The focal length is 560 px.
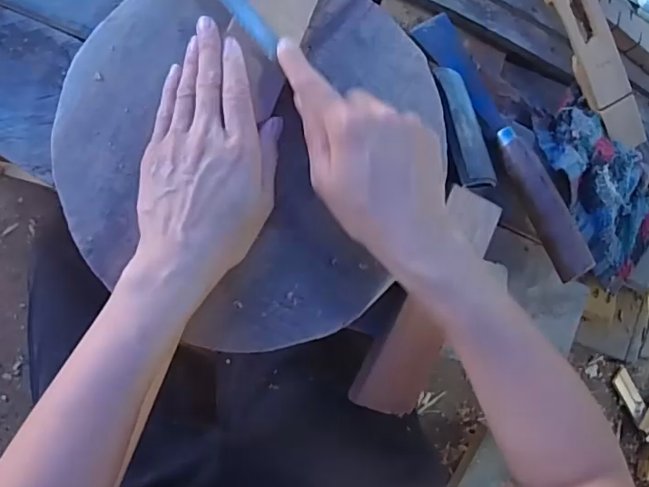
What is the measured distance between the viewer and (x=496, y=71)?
1.672 feet

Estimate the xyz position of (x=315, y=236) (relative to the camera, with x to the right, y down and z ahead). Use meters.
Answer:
(-0.006, -0.005, 0.399)

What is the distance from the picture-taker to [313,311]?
15.70 inches

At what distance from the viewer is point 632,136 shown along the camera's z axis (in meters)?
0.488

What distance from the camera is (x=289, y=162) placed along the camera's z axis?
0.385 m

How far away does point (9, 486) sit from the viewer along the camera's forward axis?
24.8 cm

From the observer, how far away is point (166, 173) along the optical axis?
333 millimetres

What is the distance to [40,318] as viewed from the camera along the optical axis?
52.3 centimetres

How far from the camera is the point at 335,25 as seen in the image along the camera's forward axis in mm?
397

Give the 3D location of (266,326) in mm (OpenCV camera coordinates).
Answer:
(-40, 58, 387)

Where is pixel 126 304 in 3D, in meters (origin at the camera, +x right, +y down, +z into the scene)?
(-0.111, 0.037, 0.303)

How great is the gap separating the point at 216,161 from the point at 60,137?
125 mm

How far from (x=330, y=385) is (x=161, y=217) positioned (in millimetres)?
238

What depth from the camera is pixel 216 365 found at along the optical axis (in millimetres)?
549

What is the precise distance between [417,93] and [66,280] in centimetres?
39.3
